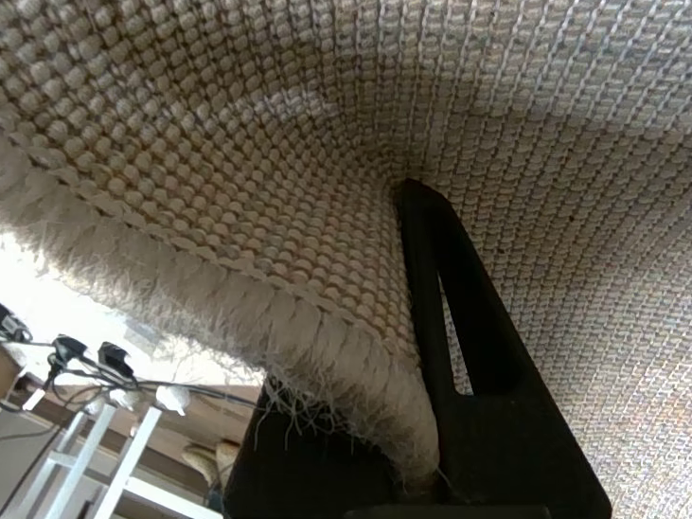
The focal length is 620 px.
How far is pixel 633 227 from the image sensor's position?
0.443 ft

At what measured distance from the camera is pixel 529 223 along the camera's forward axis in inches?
5.34

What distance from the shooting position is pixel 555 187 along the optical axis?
12.6 cm

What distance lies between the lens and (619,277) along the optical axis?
0.148 m
